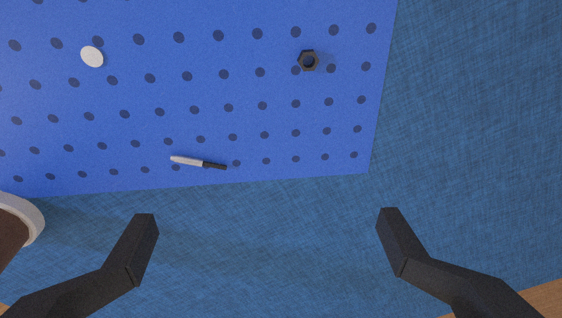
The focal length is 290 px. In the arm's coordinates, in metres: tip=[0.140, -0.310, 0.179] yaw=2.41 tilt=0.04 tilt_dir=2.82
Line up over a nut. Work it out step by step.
Nut: at (312, 65)
Going straight down, the gripper lands at: (258, 54)
Gap right in the picture ≈ 0.055 m
Gap up in the picture ≈ -0.009 m
Picture right, in the arm's axes = (cos(yaw), sin(yaw)) = (cos(2.41), sin(2.41)) = (-0.744, 0.668)
Picture up, in the arm's axes = (-sin(yaw), cos(yaw)) = (-0.668, -0.744)
Move = gap right × picture right + gap up × picture up = 0.055 × (-0.744, 0.668) + (-0.009) × (-0.668, -0.744) = (-0.035, 0.043) m
New position = tip + move = (0.140, -0.310) + (-0.035, 0.043) = (0.105, -0.267) m
Distance to move = √((-0.035)² + 0.043²) = 0.055 m
Already lined up (within 0.02 m)? 0.055 ≥ 0.02, so no
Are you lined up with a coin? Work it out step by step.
Coin: at (92, 56)
Going straight down, the gripper lands at: (258, 54)
Gap right in the picture ≈ -0.161 m
Gap up in the picture ≈ -0.001 m
Picture right, in the arm's axes = (cos(yaw), sin(yaw)) = (cos(2.41), sin(2.41)) = (-0.744, 0.668)
Picture up, in the arm's axes = (-sin(yaw), cos(yaw)) = (-0.668, -0.744)
Move = gap right × picture right + gap up × picture up = -0.161 × (-0.744, 0.668) + (-0.001) × (-0.668, -0.744) = (0.120, -0.107) m
New position = tip + move = (0.140, -0.310) + (0.120, -0.107) = (0.260, -0.417) m
Distance to move = √(0.120² + (-0.107)²) = 0.161 m
Lined up (within 0.02 m)? 0.161 ≥ 0.02, so no
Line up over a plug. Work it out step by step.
Plug: at (196, 161)
Going straight down, the gripper lands at: (258, 54)
Gap right in the picture ≈ -0.080 m
Gap up in the picture ≈ -0.124 m
Picture right, in the arm's axes = (cos(yaw), sin(yaw)) = (cos(2.41), sin(2.41)) = (-0.744, 0.668)
Picture up, in the arm's axes = (-sin(yaw), cos(yaw)) = (-0.668, -0.744)
Move = gap right × picture right + gap up × picture up = -0.080 × (-0.744, 0.668) + (-0.124) × (-0.668, -0.744) = (0.142, 0.039) m
New position = tip + move = (0.140, -0.310) + (0.142, 0.039) = (0.282, -0.271) m
Distance to move = √(0.142² + 0.039²) = 0.147 m
Already lined up (within 0.02 m)? 0.147 ≥ 0.02, so no
